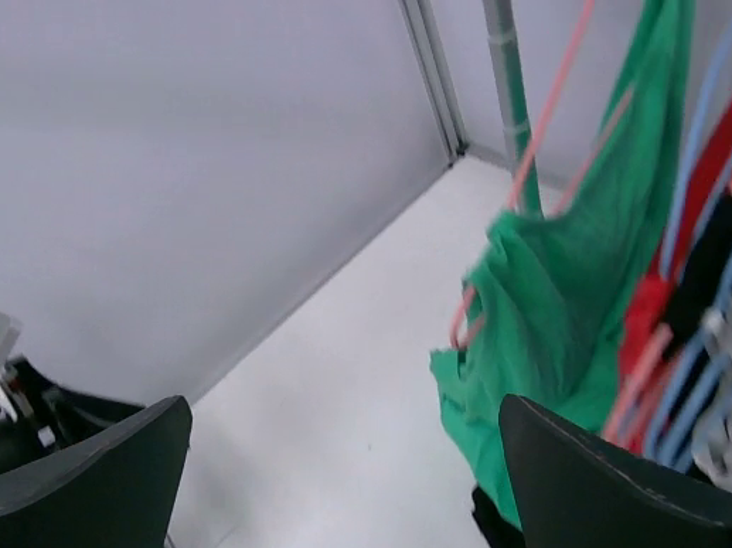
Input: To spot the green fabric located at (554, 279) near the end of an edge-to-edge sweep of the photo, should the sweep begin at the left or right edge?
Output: Left.
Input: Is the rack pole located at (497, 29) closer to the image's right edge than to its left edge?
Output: Yes.
